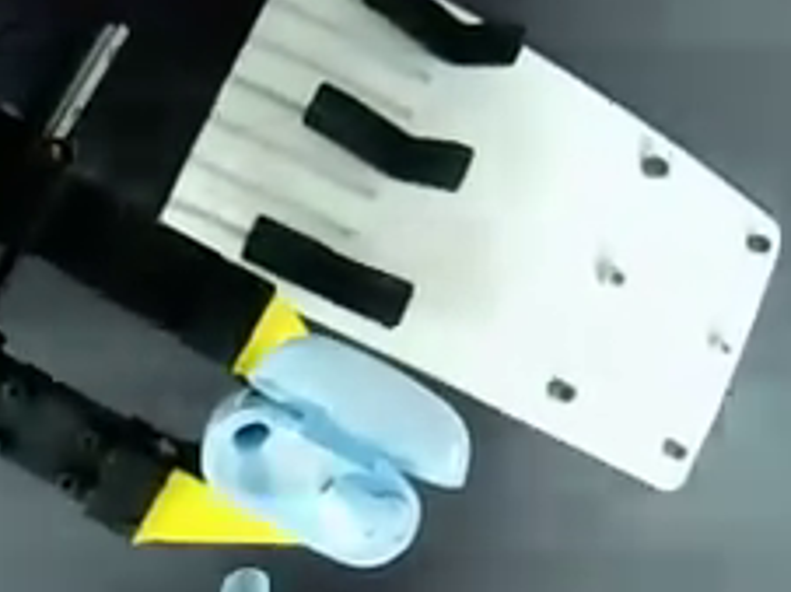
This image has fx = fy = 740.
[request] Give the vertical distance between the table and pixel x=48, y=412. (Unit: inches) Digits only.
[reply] 6
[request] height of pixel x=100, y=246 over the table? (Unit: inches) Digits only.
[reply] 6
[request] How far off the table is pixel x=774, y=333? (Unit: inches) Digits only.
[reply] 0
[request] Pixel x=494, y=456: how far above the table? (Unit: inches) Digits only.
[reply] 0
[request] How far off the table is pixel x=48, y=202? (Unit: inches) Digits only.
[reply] 7
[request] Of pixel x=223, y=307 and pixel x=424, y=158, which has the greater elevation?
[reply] pixel x=223, y=307
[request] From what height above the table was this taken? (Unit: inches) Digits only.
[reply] 13
